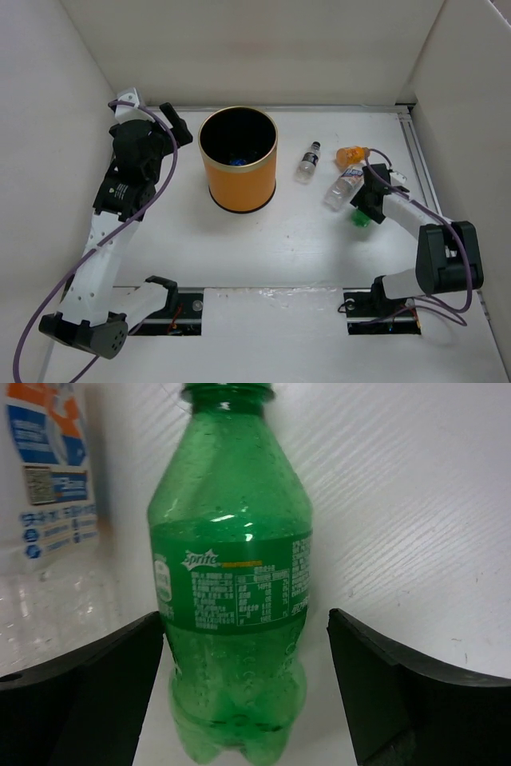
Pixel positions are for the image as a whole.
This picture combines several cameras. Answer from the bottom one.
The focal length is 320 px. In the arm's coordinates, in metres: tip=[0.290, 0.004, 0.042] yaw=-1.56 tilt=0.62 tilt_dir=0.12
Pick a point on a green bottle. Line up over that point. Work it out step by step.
Green bottle: at (231, 582)
Where the gripper would land: (246, 617)
Gap right in the image ≈ 0.000 m
Gap up in the image ≈ 0.029 m
Image right, in the arm's axes = (cos(yaw), sin(yaw)) = (cos(-1.56), sin(-1.56)) = (0.011, -1.000)
Image up, in the arm's axes = (-sin(yaw), cos(yaw)) = (1.000, 0.011)
Move = gap right * image right + gap up * image up = 0.000 * (0.011, -1.000) + 0.029 * (1.000, 0.011) = (0.029, 0.000) m
Goal = tip + move = (0.290, 0.004) + (0.029, 0.000) = (0.319, 0.004) m
Length of the move = sqrt(0.029^2 + 0.000^2) = 0.029 m
Lined up already (within 0.02 m)? 0.029 >= 0.02, so no
